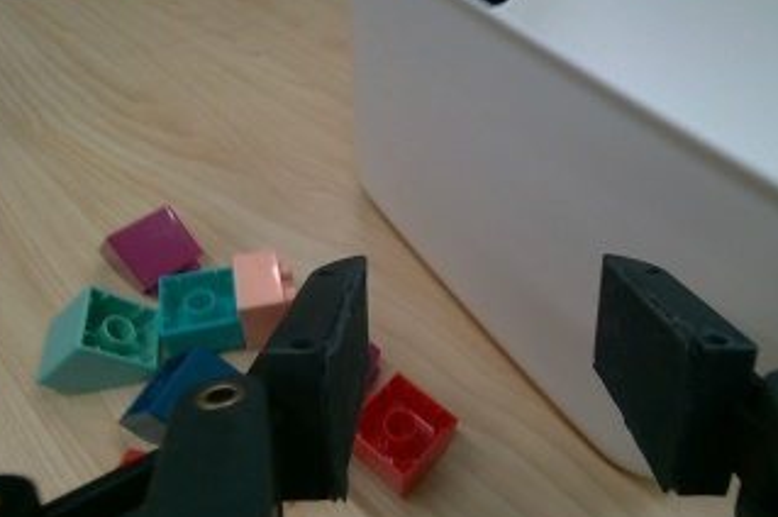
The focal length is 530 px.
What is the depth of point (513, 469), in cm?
21.4
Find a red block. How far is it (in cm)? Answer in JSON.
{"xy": [406, 432], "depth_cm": 20.5}
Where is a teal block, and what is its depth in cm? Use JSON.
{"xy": [101, 337], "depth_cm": 21.1}
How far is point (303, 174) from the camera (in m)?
0.33
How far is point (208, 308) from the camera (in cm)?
22.5
